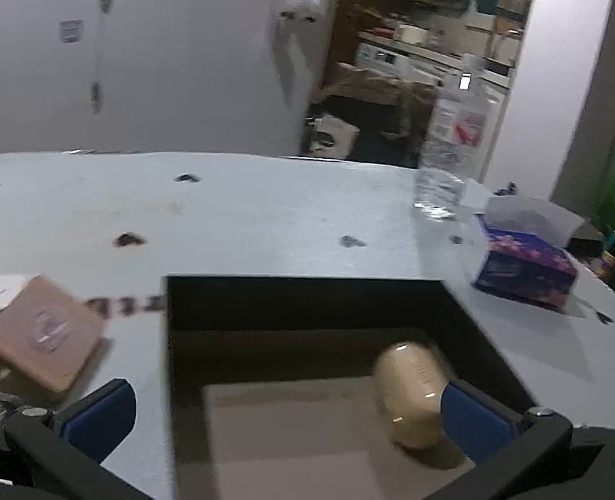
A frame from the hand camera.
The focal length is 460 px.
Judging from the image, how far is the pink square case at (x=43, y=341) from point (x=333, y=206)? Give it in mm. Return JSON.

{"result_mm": 395}

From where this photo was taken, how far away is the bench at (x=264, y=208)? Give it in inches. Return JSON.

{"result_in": 20.9}

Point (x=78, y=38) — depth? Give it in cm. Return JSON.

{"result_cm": 96.4}

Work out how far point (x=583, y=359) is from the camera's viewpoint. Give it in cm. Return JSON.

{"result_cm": 39.1}

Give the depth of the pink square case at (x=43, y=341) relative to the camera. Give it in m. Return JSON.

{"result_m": 0.249}

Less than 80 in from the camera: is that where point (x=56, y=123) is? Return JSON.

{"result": true}

